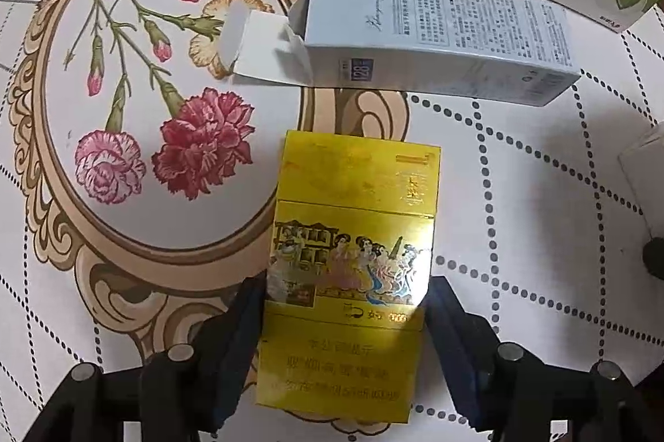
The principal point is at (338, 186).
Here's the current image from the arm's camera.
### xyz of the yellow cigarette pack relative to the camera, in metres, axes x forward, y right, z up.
[0.099, 0.002, -0.022]

